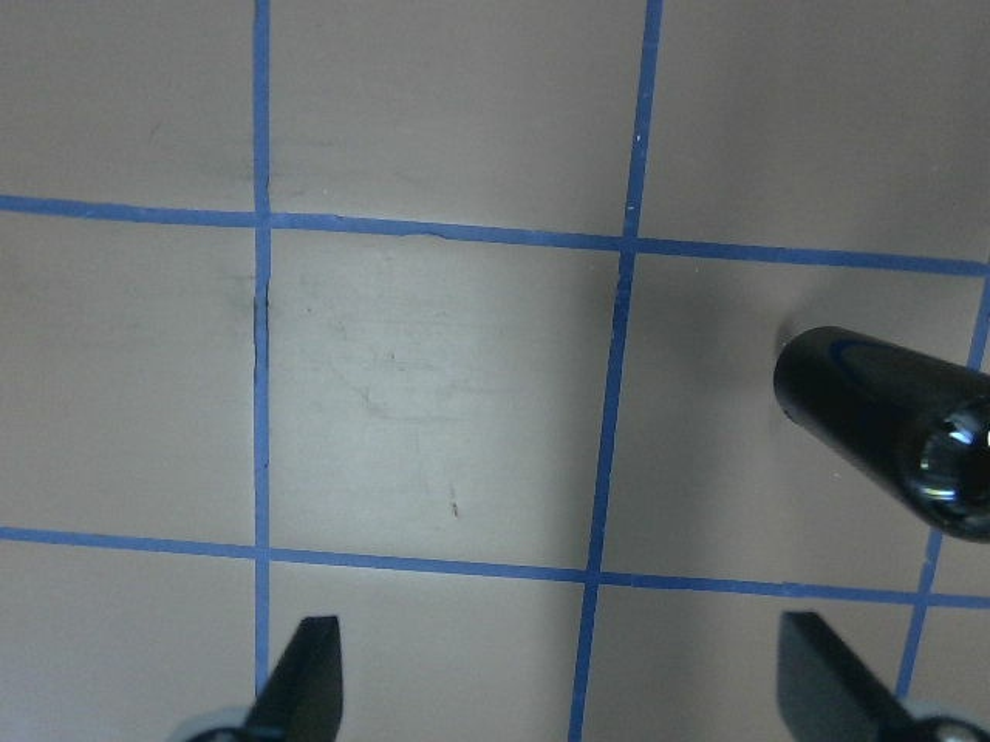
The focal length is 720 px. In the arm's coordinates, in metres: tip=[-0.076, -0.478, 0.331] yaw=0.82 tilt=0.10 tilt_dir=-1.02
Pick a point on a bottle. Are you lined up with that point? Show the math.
Bottle: at (905, 413)
Where the gripper would land: (530, 360)
Error right in the image ≈ 0.162 m
Error up in the image ≈ 0.006 m (as if seen from straight overhead; perspective puts the point's pixel below the landing spot)
Image right, in the arm's axes = (cos(yaw), sin(yaw)) = (cos(0.82), sin(0.82)) = (0.682, 0.731)
Image up, in the arm's axes = (-sin(yaw), cos(yaw)) = (-0.731, 0.682)
Move = error right × image right + error up × image up = 0.162 × (0.682, 0.731) + 0.006 × (-0.731, 0.682) = (0.106, 0.123) m
New position = tip + move = (-0.076, -0.478) + (0.106, 0.123) = (0.030, -0.355) m
Length of the move = √(0.106² + 0.123²) = 0.162 m
Lined up (within 0.02 m)? 0.162 ≥ 0.02, so no
